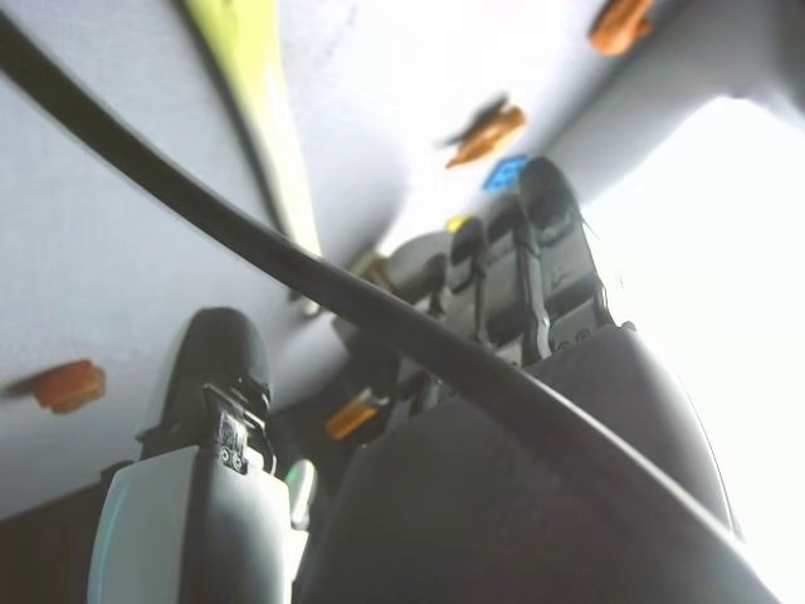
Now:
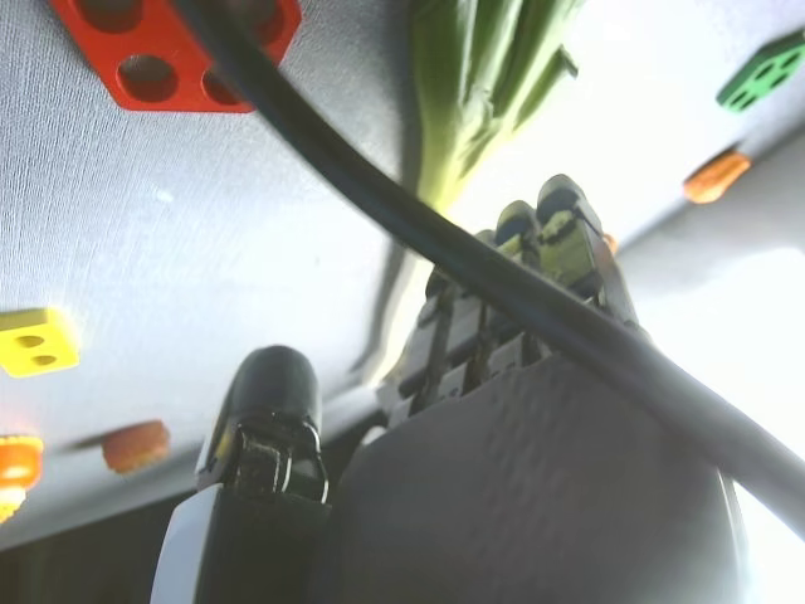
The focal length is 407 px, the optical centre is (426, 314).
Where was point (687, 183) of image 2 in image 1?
[591, 35]
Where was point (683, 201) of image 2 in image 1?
[601, 59]
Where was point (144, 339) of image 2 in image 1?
[2, 257]
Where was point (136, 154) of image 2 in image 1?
out of view
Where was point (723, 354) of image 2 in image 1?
[674, 227]
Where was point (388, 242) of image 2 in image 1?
[226, 120]
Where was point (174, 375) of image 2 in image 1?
[70, 304]
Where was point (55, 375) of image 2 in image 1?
out of view
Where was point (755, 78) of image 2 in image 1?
out of view
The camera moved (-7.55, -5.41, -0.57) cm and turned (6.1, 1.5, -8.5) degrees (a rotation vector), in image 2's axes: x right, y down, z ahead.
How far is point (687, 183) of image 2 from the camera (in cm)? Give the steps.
In image 1: (591, 35)
Lens distortion: small
With the camera's turn undone = (591, 35) rotated by (-6.1, -1.5, 8.5) degrees = (603, 121)
Disparity in x = 603 − 687 = -84 px
Pixels from centre = 603 − 426 = 177 px
Depth = (focal length × move right − pixels from centre × move ahead) ÷ disparity = (407 × (-7.55) − 177 × (-0.57)) ÷ (-84) = (-3072.85 − (-100.89)) ÷ (-84) = -2971.96 ÷ (-84) = 35.4 cm
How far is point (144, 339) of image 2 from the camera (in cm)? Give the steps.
In image 1: (2, 257)
Lens distortion: too large to triangulate
Depth ≈ 21.1 cm
